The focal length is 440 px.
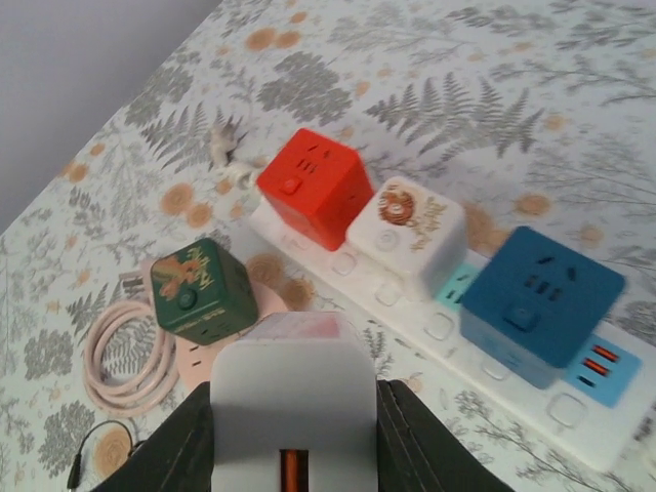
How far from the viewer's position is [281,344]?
7.9cm

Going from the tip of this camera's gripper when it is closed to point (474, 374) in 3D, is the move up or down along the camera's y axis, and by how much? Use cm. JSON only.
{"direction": "down", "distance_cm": 4.5}

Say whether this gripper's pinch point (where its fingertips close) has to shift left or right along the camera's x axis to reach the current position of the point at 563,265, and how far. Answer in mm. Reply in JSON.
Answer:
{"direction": "right", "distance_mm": 127}

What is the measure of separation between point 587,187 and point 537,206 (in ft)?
0.12

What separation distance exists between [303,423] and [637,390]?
252 millimetres

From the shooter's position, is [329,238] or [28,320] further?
[28,320]

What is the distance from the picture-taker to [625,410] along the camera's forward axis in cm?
25.1

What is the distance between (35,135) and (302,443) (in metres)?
0.63

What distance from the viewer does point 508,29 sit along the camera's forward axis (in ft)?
1.44

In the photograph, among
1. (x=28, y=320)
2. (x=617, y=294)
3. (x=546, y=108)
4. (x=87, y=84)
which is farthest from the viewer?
(x=87, y=84)

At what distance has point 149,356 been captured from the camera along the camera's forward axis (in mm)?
386

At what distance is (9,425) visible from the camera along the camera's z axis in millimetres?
393

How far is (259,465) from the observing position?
8.0cm

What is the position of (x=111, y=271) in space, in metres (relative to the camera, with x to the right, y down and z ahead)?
(-0.229, 0.026, 0.445)

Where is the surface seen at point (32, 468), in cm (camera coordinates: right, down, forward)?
(-26.3, 19.9, 36.6)

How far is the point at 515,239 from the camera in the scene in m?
0.25

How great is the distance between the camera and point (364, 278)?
0.33 meters

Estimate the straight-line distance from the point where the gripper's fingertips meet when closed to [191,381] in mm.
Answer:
267

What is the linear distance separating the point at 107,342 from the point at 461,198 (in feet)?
1.15

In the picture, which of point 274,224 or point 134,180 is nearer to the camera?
point 274,224

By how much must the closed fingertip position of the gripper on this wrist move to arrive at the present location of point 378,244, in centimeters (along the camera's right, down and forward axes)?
(3.6, -3.6, 17.8)

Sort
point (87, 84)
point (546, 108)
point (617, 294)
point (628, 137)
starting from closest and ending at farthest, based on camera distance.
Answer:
point (617, 294), point (628, 137), point (546, 108), point (87, 84)

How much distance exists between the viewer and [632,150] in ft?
1.15

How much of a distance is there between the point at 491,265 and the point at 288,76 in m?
0.35

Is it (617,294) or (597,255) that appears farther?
(597,255)

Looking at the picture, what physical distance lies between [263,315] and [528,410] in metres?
0.19

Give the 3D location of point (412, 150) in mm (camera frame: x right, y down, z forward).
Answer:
(75, -87, 407)
